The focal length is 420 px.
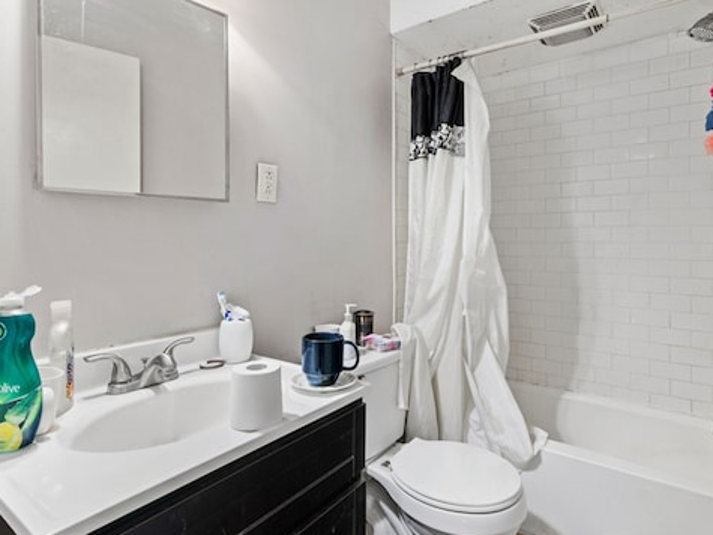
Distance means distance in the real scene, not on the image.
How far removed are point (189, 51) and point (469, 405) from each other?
168 centimetres

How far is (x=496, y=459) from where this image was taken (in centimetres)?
143

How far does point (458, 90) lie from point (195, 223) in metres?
1.24

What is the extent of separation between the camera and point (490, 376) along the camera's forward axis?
1729 millimetres

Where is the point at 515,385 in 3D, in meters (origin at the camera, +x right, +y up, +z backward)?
(0.93, -0.68, -2.43)

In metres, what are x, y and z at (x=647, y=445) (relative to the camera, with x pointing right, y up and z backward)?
(1.41, -0.85, -1.99)

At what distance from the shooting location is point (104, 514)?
22.8 inches

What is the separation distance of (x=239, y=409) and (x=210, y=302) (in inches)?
22.0

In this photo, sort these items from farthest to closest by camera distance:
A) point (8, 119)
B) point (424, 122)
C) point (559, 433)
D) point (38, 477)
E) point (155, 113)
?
point (559, 433), point (424, 122), point (155, 113), point (8, 119), point (38, 477)

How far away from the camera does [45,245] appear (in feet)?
3.18

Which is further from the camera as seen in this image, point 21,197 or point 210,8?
point 210,8

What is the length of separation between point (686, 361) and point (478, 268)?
1.20m

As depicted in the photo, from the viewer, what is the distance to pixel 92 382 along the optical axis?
1016 mm

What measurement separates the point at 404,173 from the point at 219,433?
1.59m

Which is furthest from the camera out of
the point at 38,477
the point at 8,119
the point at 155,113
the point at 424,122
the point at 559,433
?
the point at 559,433

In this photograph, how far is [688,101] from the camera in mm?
1892

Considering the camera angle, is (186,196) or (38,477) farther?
(186,196)

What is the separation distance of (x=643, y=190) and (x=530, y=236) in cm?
61

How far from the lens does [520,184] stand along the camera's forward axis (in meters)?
2.42

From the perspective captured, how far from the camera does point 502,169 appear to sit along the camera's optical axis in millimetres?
2485

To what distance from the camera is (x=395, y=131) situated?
2025mm

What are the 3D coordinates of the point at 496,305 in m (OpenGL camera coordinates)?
(0.60, -0.16, -1.77)
